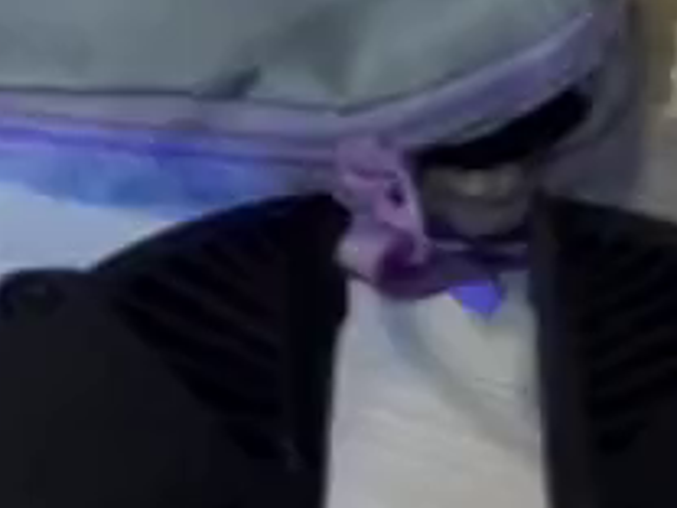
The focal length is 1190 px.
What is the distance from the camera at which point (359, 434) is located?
30.9 centimetres

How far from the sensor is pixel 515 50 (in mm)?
207

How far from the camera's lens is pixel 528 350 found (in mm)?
289

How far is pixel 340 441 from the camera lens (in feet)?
1.02

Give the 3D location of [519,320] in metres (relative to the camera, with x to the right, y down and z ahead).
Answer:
(0.043, 0.016, 0.286)

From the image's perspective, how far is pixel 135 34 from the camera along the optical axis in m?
0.22

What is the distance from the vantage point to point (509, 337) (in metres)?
0.29

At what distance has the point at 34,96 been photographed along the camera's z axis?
21.8cm

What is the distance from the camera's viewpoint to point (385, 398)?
30.4 cm

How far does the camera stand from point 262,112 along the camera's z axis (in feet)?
0.69
